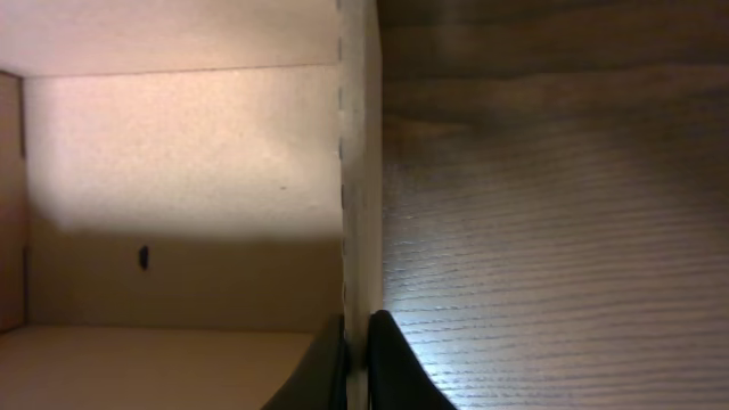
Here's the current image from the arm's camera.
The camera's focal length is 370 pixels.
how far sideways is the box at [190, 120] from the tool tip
Left: 83 mm.
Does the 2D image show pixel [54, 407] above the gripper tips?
No.
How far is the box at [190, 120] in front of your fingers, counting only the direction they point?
107 mm.
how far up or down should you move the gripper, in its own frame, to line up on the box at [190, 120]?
Up: 34 mm.
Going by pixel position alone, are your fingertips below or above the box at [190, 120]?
Below.
